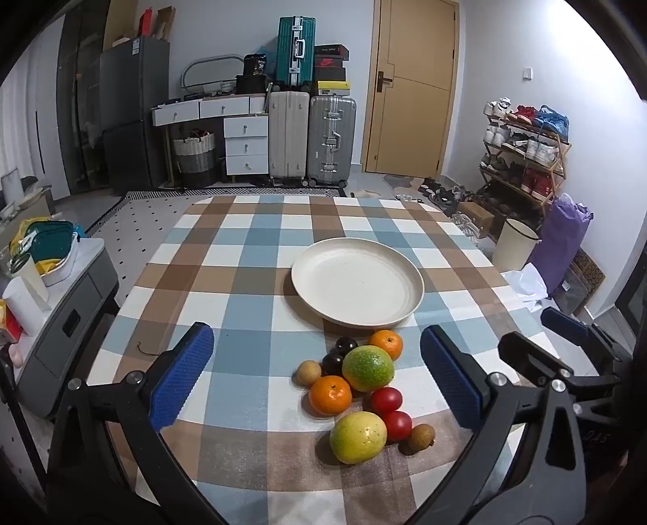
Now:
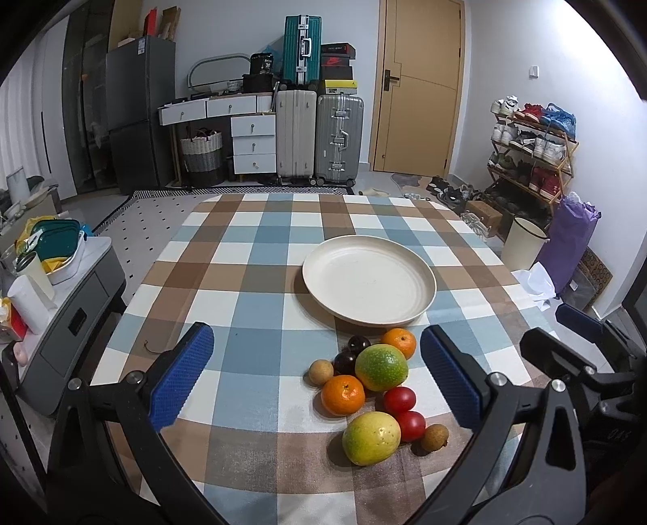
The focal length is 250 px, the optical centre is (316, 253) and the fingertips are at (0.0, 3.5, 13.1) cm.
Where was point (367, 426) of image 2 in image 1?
[353, 425]
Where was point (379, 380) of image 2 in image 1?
[366, 380]
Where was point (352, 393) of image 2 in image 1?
[339, 394]
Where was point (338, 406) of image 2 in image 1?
[326, 405]
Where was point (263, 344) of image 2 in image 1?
[253, 345]
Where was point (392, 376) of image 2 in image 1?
[378, 377]
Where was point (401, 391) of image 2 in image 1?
[388, 391]
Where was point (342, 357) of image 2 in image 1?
[330, 358]
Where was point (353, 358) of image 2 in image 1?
[340, 359]
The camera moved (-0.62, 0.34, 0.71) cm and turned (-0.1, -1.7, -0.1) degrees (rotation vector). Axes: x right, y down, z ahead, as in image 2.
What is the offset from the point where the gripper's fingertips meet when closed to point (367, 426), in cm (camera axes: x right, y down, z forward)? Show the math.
In image 1: (353, 425)
Lens distortion: too large to triangulate
Depth ≈ 18.8 cm
Right of the camera ≈ 4.7 cm
Down from the camera ≈ 16.2 cm
Offset = (right, down, depth) - fingertips = (4.7, 16.2, 18.8) - (0.0, 3.5, 13.1) = (4.7, 12.7, 5.7) cm
Would closing now pinch that exact spot? no
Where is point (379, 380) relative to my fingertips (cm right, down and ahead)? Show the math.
In image 1: (366, 380)
Lens distortion: too large to triangulate
Depth ≈ 23.7 cm
Right of the camera ≈ 6.8 cm
Down from the camera ≈ 13.7 cm
Offset = (right, down, depth) - fingertips = (6.8, 13.7, 23.7) - (0.0, 3.5, 13.1) = (6.8, 10.2, 10.6) cm
Would closing now pinch that exact spot? no
